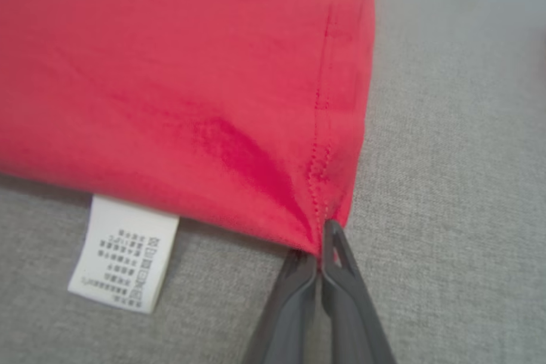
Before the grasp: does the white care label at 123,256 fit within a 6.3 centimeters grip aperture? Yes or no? yes
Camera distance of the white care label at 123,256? Looks like 86 millimeters.
